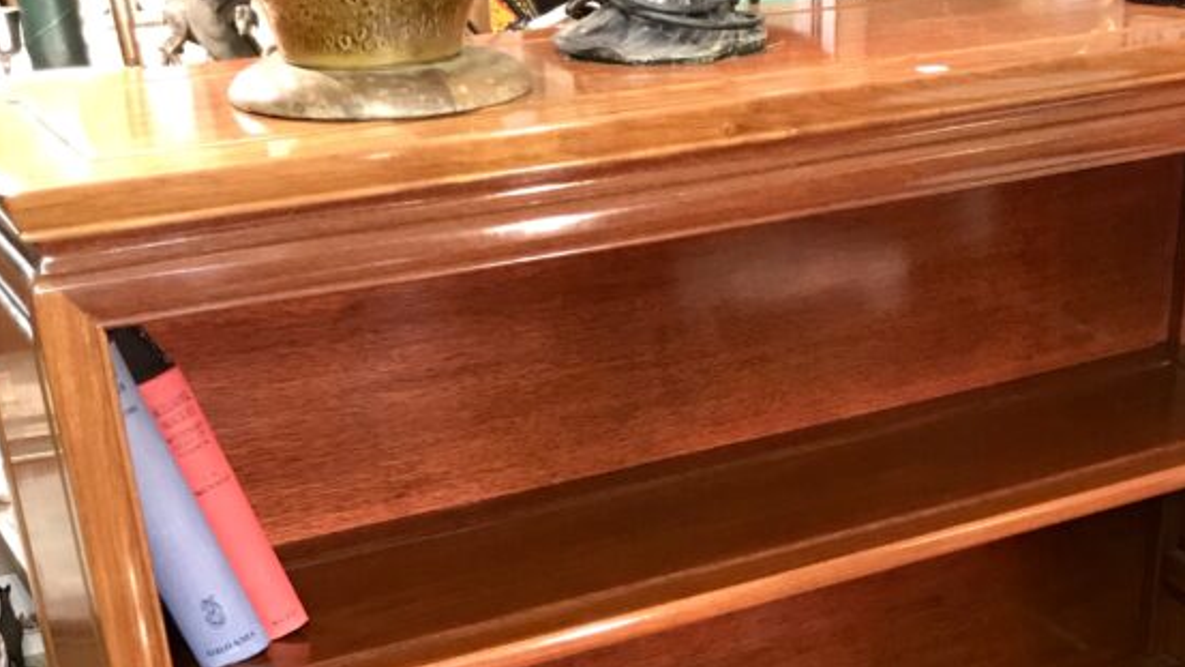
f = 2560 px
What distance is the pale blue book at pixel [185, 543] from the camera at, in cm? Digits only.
160.6
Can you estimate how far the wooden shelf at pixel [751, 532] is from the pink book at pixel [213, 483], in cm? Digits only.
40.1
